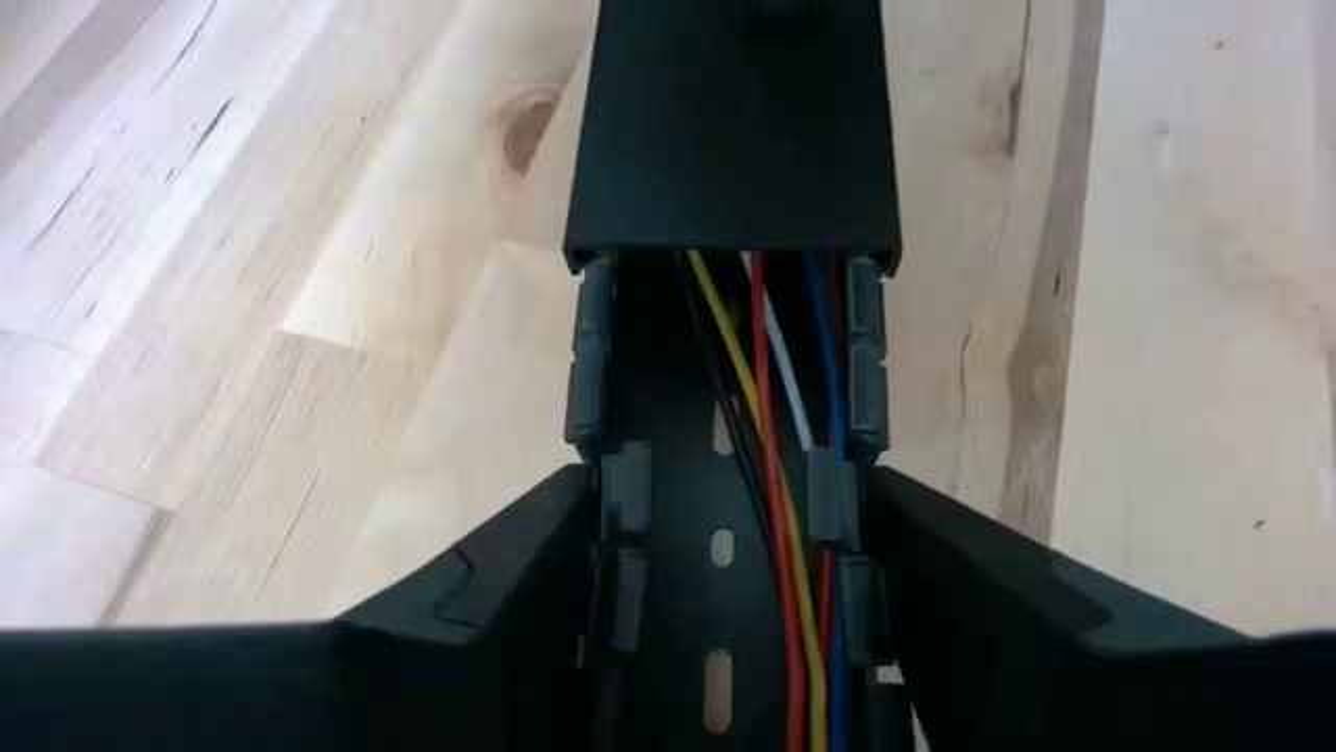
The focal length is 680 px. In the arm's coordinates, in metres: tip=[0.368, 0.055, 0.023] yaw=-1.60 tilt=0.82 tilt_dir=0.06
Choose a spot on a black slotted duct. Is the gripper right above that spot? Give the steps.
Black slotted duct: at (681, 548)
Where the gripper would land: (736, 499)
Gap right in the picture ≈ -0.009 m
Gap up in the picture ≈ -0.009 m
Picture right, in the arm's axes = (cos(yaw), sin(yaw)) = (cos(-1.60), sin(-1.60)) = (-0.029, -1.000)
Picture up, in the arm's axes = (-sin(yaw), cos(yaw)) = (1.000, -0.029)
Move = gap right × picture right + gap up × picture up = -0.009 × (-0.029, -1.000) + (-0.009) × (1.000, -0.029) = (-0.009, 0.009) m
New position = tip + move = (0.368, 0.055) + (-0.009, 0.009) = (0.359, 0.064) m
Distance to move = √((-0.009)² + 0.009²) = 0.013 m
Lined up (within 0.02 m)? 0.013 < 0.02, so yes
